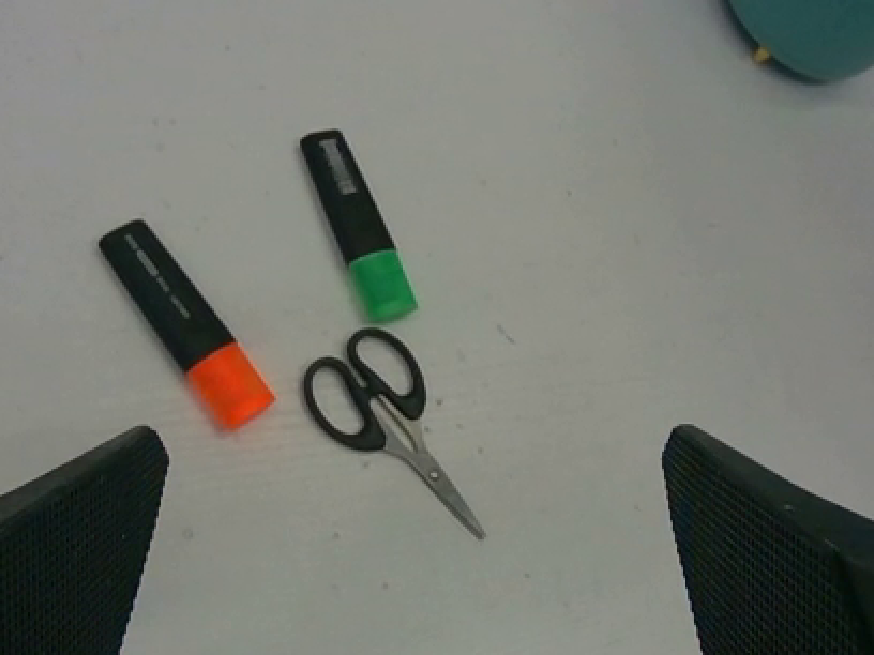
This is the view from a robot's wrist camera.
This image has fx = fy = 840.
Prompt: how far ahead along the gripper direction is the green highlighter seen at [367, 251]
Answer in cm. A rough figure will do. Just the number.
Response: 23

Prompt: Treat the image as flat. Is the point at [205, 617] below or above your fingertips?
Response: below

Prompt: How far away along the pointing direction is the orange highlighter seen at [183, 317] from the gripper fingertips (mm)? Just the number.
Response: 174

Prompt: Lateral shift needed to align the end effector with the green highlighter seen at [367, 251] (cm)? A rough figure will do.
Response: 3 left

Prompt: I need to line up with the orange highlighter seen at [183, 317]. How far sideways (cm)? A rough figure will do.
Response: 11 left

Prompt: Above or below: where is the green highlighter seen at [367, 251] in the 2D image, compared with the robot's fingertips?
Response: above

